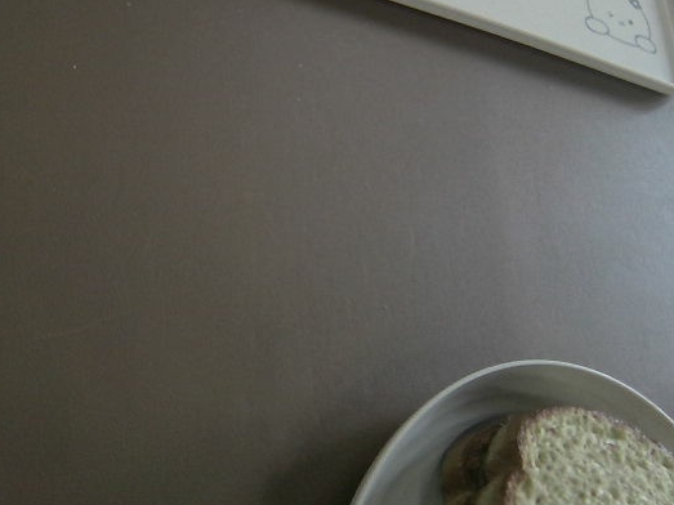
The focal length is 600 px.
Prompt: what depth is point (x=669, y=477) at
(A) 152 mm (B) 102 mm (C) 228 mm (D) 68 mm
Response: C

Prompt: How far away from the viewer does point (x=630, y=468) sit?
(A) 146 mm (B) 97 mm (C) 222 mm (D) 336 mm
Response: C

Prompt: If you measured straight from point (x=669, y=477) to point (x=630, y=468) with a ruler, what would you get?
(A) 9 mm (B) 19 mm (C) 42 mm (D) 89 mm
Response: B

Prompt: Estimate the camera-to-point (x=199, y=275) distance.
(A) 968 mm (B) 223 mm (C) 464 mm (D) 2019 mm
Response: B

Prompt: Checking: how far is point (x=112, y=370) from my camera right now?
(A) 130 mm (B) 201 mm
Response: B

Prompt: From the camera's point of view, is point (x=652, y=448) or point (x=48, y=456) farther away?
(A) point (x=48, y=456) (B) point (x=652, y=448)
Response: B

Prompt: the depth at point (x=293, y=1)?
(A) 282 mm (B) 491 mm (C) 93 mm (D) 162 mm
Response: A

